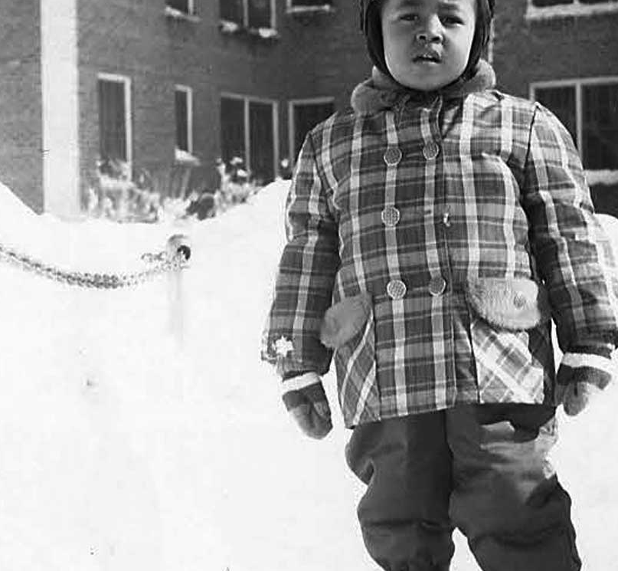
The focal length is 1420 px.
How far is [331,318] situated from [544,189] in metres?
0.60

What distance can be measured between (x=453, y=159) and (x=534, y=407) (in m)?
0.62

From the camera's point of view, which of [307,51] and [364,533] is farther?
[307,51]

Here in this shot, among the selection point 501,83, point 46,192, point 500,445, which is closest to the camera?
point 500,445

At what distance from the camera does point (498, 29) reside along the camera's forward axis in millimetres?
21824

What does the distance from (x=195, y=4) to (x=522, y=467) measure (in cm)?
1896

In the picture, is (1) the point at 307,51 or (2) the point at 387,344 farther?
(1) the point at 307,51

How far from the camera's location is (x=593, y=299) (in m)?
3.34

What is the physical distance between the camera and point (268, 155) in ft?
75.7

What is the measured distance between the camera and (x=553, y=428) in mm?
3458

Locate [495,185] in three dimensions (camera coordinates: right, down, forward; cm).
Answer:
(45, -24, 339)

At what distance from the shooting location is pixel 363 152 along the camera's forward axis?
11.5 feet

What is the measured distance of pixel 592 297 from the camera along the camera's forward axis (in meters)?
3.34

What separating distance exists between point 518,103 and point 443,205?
35 centimetres

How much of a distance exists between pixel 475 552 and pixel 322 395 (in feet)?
1.71

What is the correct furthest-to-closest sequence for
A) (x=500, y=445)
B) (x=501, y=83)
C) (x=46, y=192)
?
(x=501, y=83) → (x=46, y=192) → (x=500, y=445)

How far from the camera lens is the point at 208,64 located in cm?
2171

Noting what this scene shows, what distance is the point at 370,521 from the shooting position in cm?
350

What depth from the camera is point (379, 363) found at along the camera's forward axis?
133 inches

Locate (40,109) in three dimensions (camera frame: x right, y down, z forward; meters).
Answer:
(-3.52, -2.31, 18.55)

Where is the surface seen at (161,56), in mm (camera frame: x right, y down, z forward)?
(-2154, -3348, 20632)

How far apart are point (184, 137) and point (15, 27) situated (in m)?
3.36

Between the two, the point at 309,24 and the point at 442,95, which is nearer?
the point at 442,95
